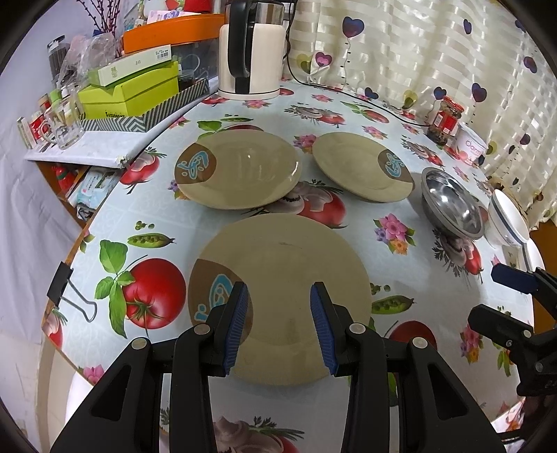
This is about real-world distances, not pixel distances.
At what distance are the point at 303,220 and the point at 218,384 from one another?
0.16m

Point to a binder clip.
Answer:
(66, 289)

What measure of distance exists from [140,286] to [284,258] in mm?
135

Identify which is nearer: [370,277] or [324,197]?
[370,277]

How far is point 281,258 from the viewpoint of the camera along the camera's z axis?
187 millimetres

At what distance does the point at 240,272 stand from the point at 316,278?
6.5 cm

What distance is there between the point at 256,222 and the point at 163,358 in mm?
146

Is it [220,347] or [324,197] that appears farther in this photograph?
[324,197]

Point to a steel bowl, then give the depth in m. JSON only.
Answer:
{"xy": [453, 204], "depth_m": 0.252}

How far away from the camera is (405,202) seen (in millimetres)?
253

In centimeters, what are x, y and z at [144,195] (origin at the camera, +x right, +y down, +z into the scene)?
(-15.8, -4.6, 22.0)

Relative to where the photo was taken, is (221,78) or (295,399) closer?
(295,399)

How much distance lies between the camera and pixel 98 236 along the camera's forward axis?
18.2cm

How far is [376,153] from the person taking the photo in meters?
0.29

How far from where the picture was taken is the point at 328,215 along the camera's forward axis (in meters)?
0.22

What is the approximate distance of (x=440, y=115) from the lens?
1.183 ft

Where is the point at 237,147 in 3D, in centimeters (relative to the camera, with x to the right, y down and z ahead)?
(-5.2, -11.3, 26.3)

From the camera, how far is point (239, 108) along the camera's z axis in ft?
1.17

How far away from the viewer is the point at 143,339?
0.07 metres
